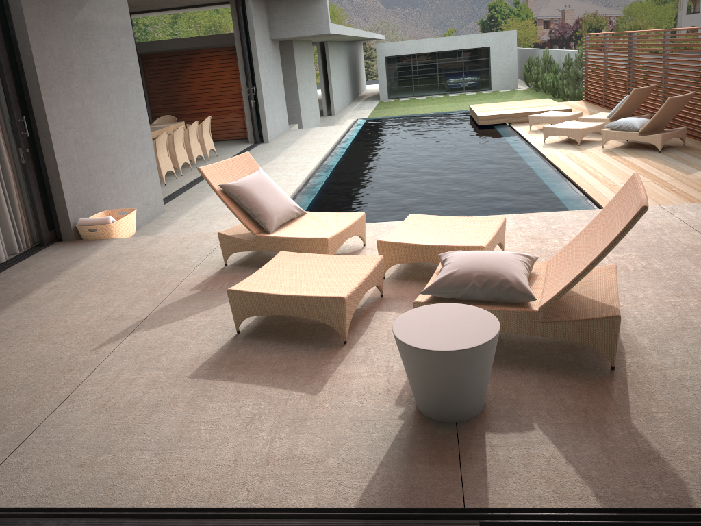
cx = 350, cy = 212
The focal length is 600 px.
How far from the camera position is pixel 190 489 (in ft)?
7.86

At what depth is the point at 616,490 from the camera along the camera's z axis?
7.13ft

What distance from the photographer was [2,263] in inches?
220

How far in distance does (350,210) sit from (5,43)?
4044 millimetres

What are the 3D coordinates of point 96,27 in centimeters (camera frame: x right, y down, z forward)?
(-289, -211, 689)

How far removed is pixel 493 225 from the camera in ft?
14.5

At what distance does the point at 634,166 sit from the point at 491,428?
6.80m

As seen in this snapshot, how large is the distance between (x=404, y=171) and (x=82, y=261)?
17.5 ft

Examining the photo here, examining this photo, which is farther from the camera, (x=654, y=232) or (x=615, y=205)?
(x=654, y=232)

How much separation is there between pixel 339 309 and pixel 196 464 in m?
1.16

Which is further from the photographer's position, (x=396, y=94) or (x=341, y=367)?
(x=396, y=94)

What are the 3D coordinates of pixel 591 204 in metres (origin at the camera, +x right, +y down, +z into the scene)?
(2.70, -0.09, 6.78)

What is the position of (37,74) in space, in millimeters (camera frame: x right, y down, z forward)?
(-2984, -1310, 5777)

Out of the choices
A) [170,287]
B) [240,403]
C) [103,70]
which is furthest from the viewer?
[103,70]

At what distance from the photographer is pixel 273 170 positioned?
10.7 metres

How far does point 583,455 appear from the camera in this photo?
2.37m

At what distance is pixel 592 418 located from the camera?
8.48ft

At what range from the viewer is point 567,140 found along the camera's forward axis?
1074cm

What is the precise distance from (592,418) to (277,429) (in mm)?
1374

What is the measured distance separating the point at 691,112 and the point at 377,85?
33.9 meters

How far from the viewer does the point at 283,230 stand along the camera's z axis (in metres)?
4.85

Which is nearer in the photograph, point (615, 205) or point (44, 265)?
point (615, 205)

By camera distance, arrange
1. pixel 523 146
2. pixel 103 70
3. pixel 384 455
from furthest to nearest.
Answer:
1. pixel 523 146
2. pixel 103 70
3. pixel 384 455
